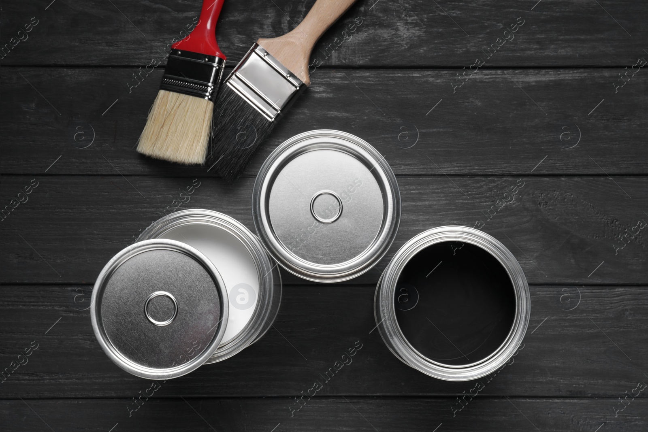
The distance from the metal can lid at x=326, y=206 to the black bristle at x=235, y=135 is 3.9 inches.
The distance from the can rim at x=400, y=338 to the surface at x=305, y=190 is 4.7 inches.
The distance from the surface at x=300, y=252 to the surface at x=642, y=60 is 12.5 inches.
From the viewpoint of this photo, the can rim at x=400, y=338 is 14.7 inches away.
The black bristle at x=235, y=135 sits 16.7 inches from the camera.
